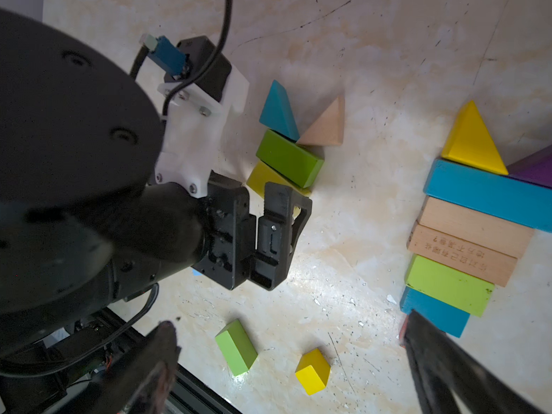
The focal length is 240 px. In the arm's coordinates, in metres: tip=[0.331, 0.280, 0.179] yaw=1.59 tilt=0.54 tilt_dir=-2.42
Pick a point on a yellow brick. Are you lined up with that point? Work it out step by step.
Yellow brick: at (312, 371)
Going straight down, the gripper lands at: (350, 239)
Gap right in the picture ≈ -0.034 m
Gap up in the picture ≈ -0.130 m
Picture right, in the arm's axes = (cos(yaw), sin(yaw)) = (cos(1.59), sin(1.59)) = (-0.019, 1.000)
Picture up, in the arm's axes = (-sin(yaw), cos(yaw)) = (-1.000, -0.019)
Move = gap right * picture right + gap up * picture up = -0.034 * (-0.019, 1.000) + (-0.130) * (-1.000, -0.019) = (0.131, -0.032) m
Goal = tip + move = (0.331, 0.280) + (0.131, -0.032) = (0.462, 0.248) m
Distance to move = sqrt(0.131^2 + (-0.032)^2) = 0.135 m
Lined up (within 0.02 m)? 0.135 >= 0.02, so no
